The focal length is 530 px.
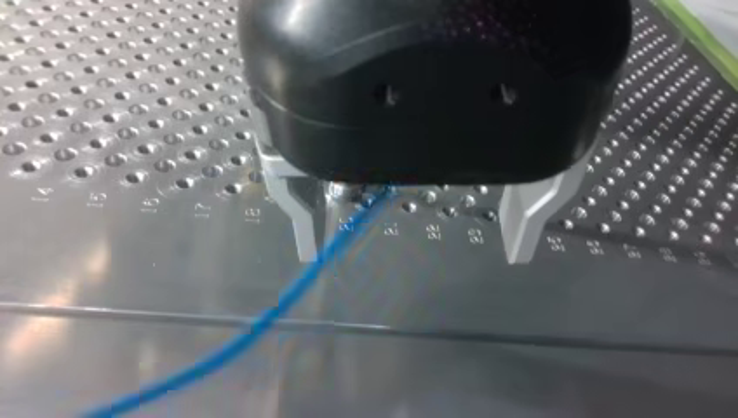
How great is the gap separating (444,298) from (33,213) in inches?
6.30

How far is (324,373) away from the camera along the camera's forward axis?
17.6 centimetres

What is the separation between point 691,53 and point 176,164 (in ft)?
1.522

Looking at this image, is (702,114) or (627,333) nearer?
(627,333)

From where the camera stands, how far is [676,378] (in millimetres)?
205

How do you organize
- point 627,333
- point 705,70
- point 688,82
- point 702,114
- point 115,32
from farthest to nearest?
point 705,70 > point 688,82 > point 702,114 > point 115,32 > point 627,333

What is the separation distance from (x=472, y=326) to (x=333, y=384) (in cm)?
6.1

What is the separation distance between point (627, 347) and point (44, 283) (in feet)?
0.710

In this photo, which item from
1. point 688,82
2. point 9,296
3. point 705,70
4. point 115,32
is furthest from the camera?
point 705,70

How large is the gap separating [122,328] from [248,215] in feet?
0.222

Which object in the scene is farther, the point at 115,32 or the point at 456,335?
the point at 115,32

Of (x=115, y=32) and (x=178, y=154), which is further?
(x=115, y=32)

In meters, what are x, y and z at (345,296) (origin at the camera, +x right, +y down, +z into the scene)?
(-0.011, 0.027, 0.201)

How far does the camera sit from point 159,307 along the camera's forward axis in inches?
7.12

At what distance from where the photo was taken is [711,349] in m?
0.220

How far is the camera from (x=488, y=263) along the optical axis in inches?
9.05

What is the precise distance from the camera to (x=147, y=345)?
0.170m

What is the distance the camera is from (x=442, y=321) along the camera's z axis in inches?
7.95

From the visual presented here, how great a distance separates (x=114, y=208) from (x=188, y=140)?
5.4 cm

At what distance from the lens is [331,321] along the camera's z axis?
7.54 inches

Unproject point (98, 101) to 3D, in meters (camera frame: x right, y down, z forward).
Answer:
(-0.134, -0.060, 0.256)

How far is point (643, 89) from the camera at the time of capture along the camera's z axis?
1.310ft

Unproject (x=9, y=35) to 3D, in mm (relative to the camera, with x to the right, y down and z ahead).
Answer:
(-194, -101, 279)
